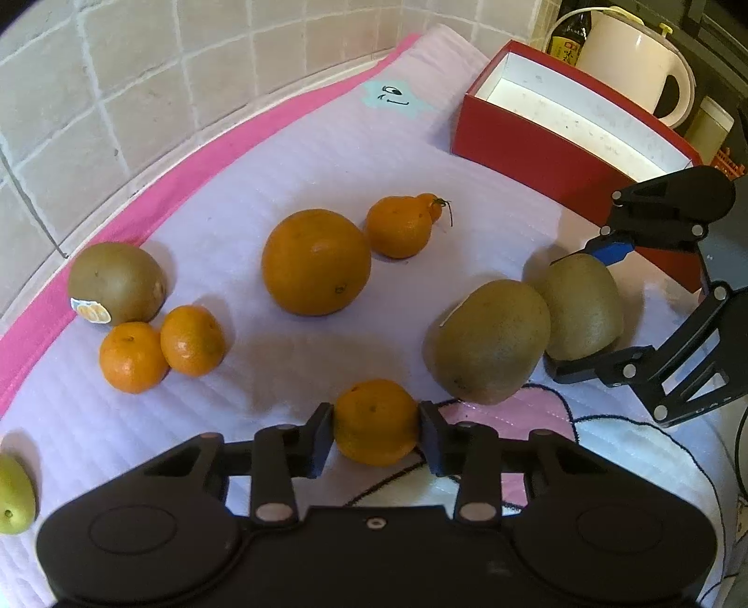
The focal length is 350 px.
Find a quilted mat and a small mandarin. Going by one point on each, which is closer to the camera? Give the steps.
Quilted mat: at (290, 155), depth ≈ 25.4 cm
Small mandarin: at (375, 422), depth ≈ 13.6 cm
Comparison: 13.6 < 25.4
Closer to the camera: small mandarin
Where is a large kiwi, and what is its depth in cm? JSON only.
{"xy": [489, 342], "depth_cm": 14.7}
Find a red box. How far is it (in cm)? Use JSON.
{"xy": [528, 140], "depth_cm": 24.0}
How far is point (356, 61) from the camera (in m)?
0.36
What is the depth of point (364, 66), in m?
0.38
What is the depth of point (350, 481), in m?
0.15
